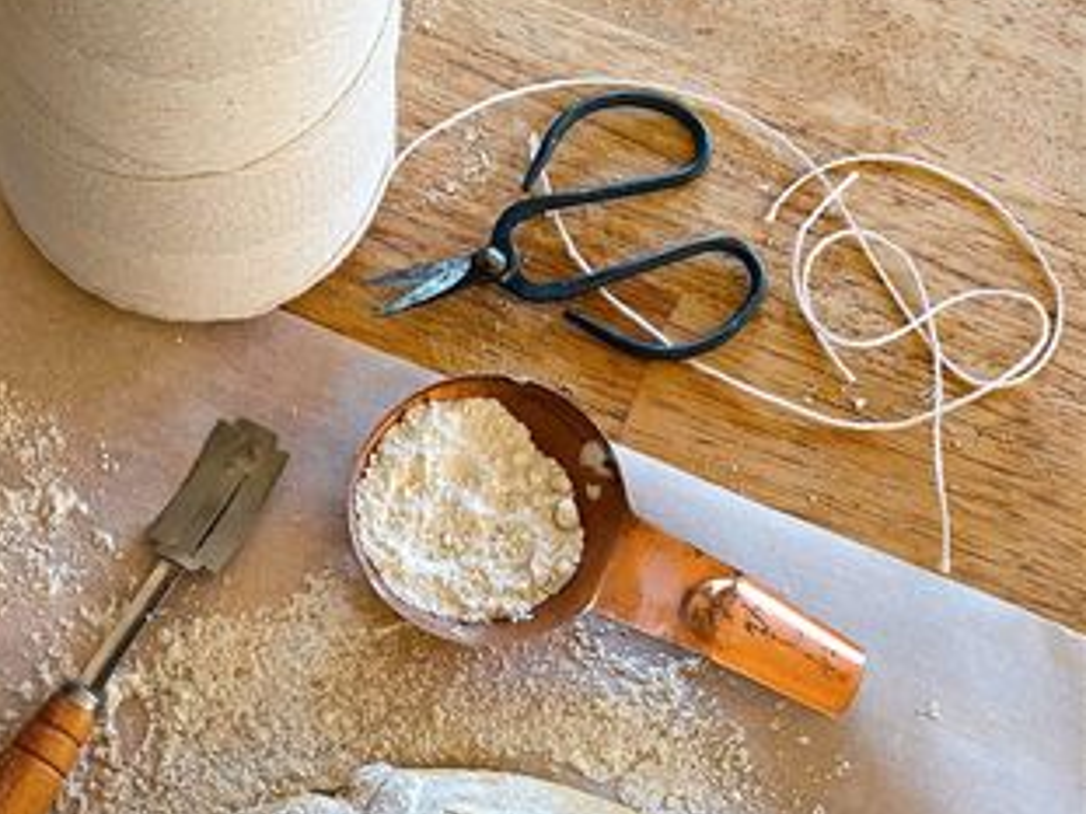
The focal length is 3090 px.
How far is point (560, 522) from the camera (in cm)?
76.7
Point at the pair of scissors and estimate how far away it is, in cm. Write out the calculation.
Location: (609, 274)
Edges: (375, 281), (745, 239)
Size in pixels = √((745 − 375)² + (281 − 239)²) = 372 px
Physical size ≈ 9.5 cm
Distance = focal length × physical size / size in pixels = 3090 × 9.5 / 372 = 78.9 cm
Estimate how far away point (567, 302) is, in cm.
79.8
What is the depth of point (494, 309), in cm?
79.8
